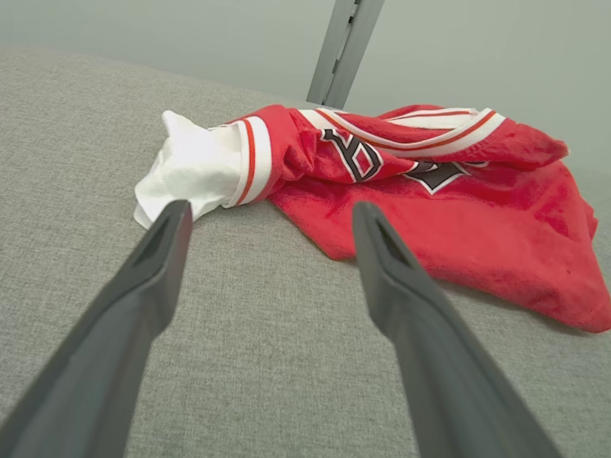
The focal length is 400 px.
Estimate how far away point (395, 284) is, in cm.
7.9
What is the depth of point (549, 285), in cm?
23.2
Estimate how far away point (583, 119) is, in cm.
80.1
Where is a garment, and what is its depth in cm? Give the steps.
Position in the image: (456, 197)
Edges: (166, 132), (594, 233)
Size in the image = sqrt((594 - 166)^2 + (233 - 132)^2) = 440 px
Real size: about 30.4 cm
Depth = focal length * real size / size in the image = 400 * 30.4 / 440 = 27.6 cm
